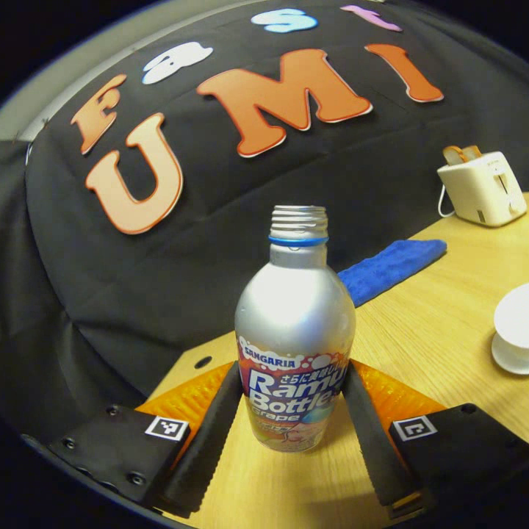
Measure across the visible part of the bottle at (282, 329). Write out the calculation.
True size ≈ 5.5 cm
Edges: (235, 329), (354, 329)
Size in the image = 354 - 235 = 119 px
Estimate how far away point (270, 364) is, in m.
0.097
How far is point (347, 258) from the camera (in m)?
0.530
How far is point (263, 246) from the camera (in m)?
0.505
